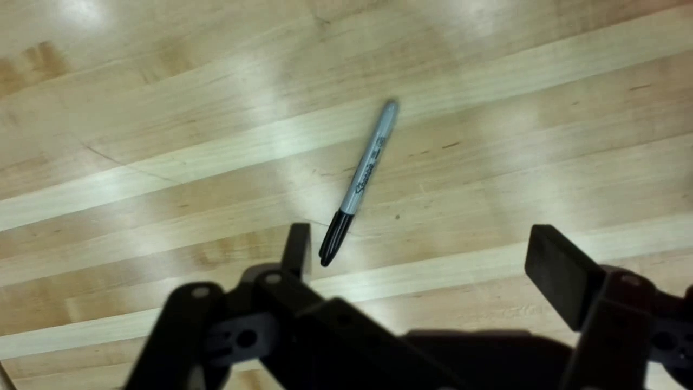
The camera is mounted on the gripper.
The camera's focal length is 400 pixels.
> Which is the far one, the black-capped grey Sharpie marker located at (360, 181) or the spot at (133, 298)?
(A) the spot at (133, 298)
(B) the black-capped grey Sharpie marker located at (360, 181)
A
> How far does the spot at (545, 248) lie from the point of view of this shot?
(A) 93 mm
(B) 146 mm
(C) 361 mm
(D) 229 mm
B
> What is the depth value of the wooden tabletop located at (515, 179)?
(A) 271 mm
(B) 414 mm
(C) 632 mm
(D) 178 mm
A
